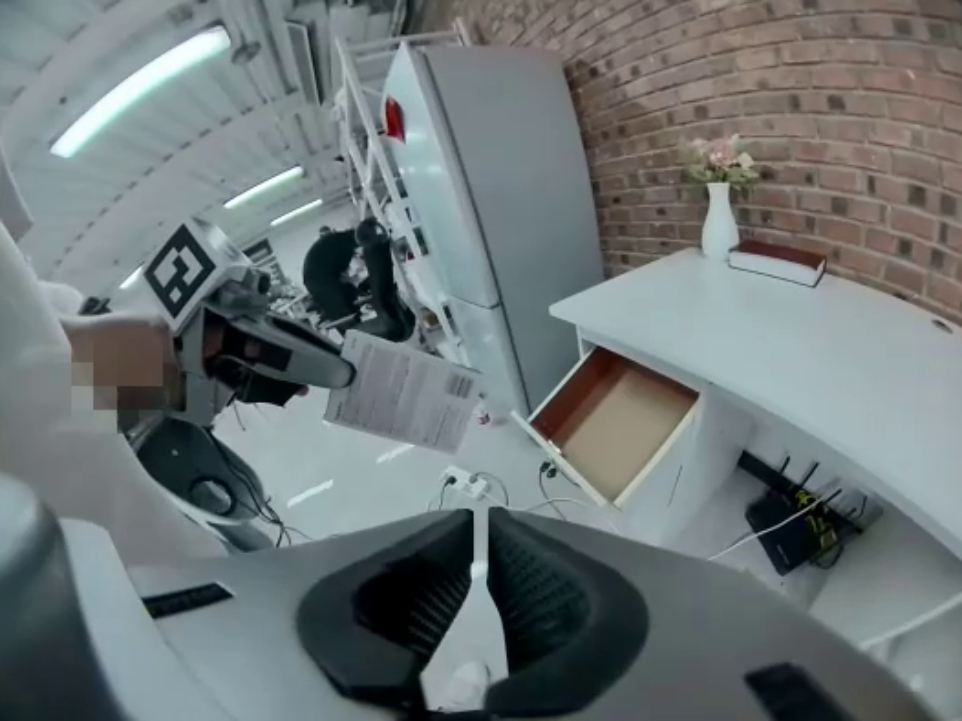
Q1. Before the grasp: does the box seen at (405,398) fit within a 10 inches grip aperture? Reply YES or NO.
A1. YES.

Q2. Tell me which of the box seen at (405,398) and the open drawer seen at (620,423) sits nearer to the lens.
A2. The box.

